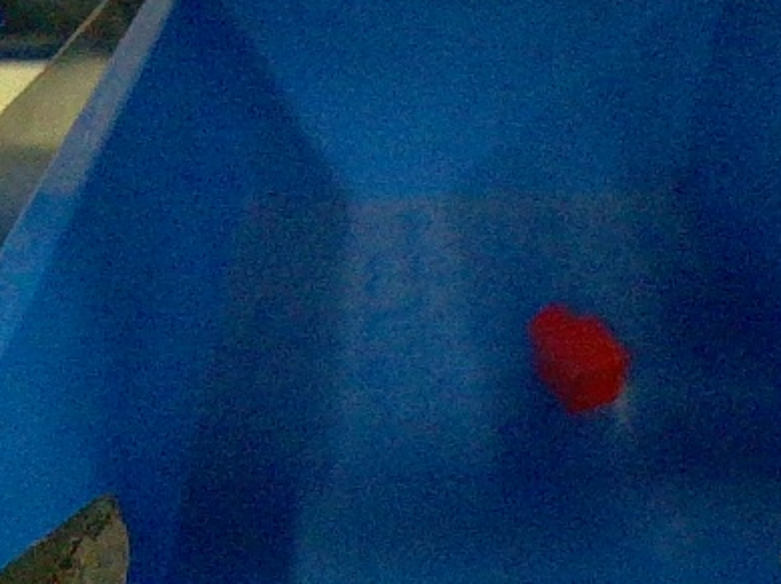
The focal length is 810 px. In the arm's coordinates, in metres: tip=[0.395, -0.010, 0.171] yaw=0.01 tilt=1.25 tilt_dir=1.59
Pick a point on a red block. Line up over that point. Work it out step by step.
Red block: pixel (579, 358)
Spot straight below the gripper: below the picture
Gap right in the picture: about 0.082 m
Gap up in the picture: about 0.227 m
Picture right, in the arm's axes = (cos(yaw), sin(yaw)) = (cos(0.01), sin(0.01)) = (1.000, 0.010)
Picture up, in the arm's axes = (-sin(yaw), cos(yaw)) = (-0.010, 1.000)
Move = gap right * picture right + gap up * picture up = 0.082 * (1.000, 0.010) + 0.227 * (-0.010, 1.000) = (0.080, 0.228) m
Goal = tip + move = (0.395, -0.010) + (0.080, 0.228) = (0.475, 0.218) m
Length of the move = sqrt(0.080^2 + 0.228^2) = 0.242 m
Lined up already (within 0.02 m)? 0.242 >= 0.02, so no
